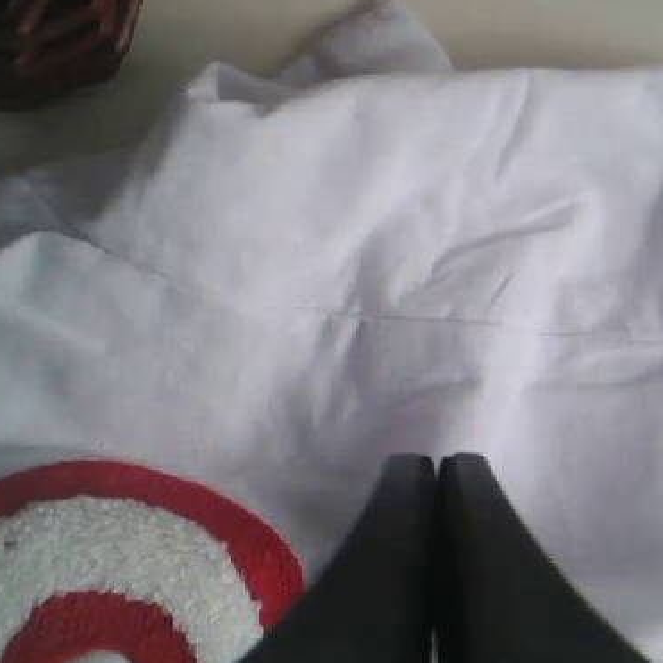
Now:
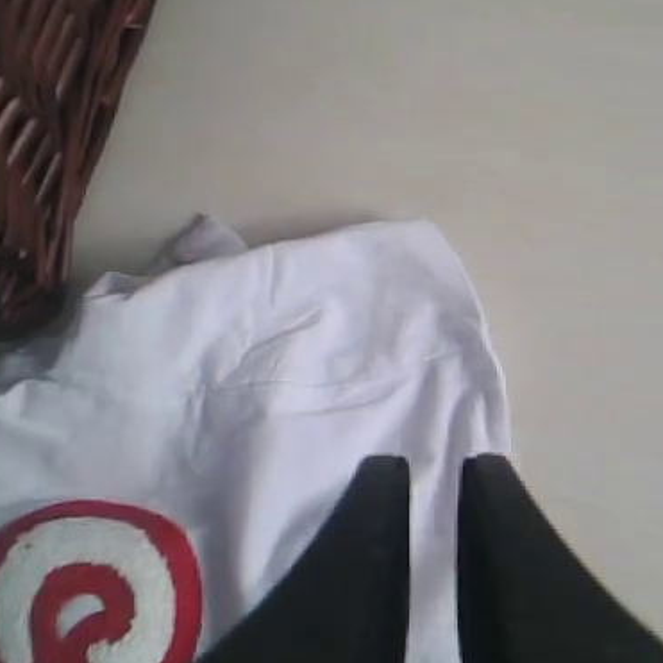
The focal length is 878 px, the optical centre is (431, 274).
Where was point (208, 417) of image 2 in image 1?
[357, 356]
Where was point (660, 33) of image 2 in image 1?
out of view
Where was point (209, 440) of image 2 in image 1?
[356, 399]
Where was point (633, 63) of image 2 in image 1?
out of view
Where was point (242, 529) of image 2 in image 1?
hidden
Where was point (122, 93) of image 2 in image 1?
out of view
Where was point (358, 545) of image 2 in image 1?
on the gripper
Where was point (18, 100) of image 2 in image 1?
out of view
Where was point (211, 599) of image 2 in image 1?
out of view
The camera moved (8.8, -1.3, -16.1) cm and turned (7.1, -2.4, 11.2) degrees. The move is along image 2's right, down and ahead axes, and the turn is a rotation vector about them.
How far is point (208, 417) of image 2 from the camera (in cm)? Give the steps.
In image 1: (357, 356)
Lens distortion: small
Without the rotation = (357, 356) rotated by (-7.1, 2.4, -11.2) degrees = (421, 476)
Parallax in x = 421 - 208 = 213 px
Pixels from centre = 421 - 431 = -10 px
Depth = (focal length * move right - pixels from centre * move ahead) / parallax = (878 * 8.8 - (-10) * (-16.1)) / 213 = (7726.4 - 161) / 213 = 7565.4 / 213 = 35.5 cm
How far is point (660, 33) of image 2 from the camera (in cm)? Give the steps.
In image 1: out of view, so can't triangulate
Depth ≈ 42.8 cm
